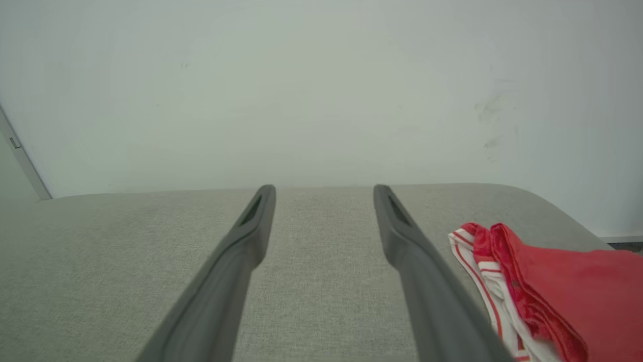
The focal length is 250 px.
I'd like the distance from the camera to pixel x=42, y=144. Use m. Number only. 0.758
how far away is pixel x=329, y=202 from the camera in this shot
Use m. Number only. 0.422
Based on this photo, what's the distance between pixel x=488, y=276 and pixel x=559, y=240? Use m. Number only. 0.159
Who is nearer to the camera, pixel x=179, y=269 or pixel x=573, y=80? pixel x=179, y=269
What's the distance from my viewpoint to pixel x=488, y=276? Use m. Number only. 0.242
Quick one: depth of pixel x=559, y=240? Use m. Number only. 0.311
